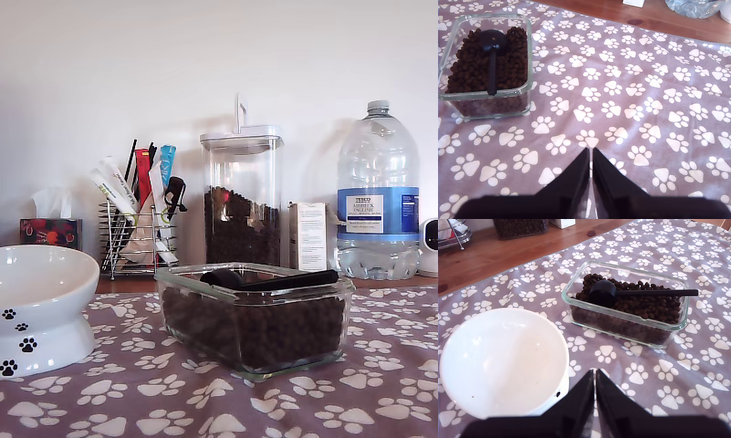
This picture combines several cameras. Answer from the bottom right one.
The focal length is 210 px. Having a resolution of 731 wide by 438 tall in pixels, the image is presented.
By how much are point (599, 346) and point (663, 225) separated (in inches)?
19.39

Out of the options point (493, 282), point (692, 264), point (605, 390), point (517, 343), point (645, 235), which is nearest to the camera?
point (605, 390)

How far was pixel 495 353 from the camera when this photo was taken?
0.783 feet

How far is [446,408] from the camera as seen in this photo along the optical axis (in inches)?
10.14

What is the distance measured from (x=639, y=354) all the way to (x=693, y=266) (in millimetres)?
295

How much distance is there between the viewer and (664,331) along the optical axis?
11.13 inches

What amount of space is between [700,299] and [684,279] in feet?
0.226

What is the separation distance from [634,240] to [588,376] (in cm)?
53.1

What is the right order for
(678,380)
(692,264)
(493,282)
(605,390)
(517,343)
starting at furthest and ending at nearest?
(692,264), (493,282), (678,380), (517,343), (605,390)

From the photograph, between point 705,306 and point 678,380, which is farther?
point 705,306

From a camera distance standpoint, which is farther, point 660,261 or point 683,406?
point 660,261

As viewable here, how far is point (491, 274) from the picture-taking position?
0.453 meters

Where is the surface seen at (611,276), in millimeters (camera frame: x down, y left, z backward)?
(-118, -51, -444)

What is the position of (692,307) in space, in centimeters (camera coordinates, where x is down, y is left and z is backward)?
(-4.3, -19.5, -38.5)

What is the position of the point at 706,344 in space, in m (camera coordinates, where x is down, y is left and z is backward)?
(0.022, -0.188, -0.329)

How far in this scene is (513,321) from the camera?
0.834 ft

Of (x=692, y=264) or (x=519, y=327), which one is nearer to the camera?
(x=519, y=327)

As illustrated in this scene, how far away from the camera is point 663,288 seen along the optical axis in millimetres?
351

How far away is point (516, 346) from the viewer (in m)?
0.248

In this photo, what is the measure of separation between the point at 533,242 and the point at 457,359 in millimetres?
434

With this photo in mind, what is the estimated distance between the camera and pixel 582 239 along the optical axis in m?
0.568

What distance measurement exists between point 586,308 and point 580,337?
0.056 m

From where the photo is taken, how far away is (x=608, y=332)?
1.101ft
